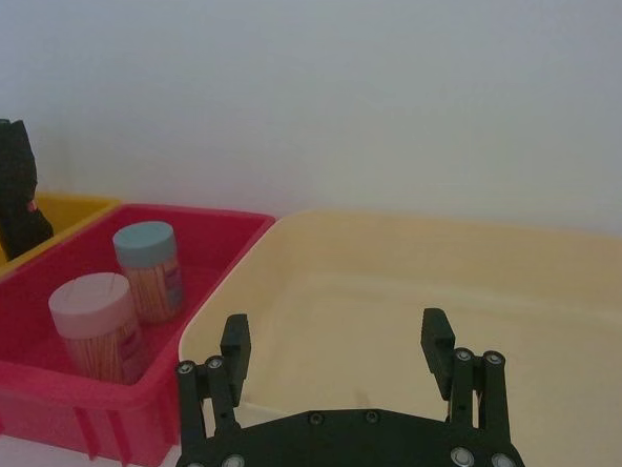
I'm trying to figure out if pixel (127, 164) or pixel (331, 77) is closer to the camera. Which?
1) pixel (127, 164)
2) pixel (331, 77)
2
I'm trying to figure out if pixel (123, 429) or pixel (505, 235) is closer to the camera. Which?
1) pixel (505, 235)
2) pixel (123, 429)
2
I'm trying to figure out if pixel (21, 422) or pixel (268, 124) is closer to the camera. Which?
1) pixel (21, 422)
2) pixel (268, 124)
1
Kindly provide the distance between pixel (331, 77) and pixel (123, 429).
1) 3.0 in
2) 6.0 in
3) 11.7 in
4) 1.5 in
3
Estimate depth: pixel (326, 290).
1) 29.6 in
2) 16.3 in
2
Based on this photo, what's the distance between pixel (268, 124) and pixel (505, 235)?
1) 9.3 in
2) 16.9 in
1
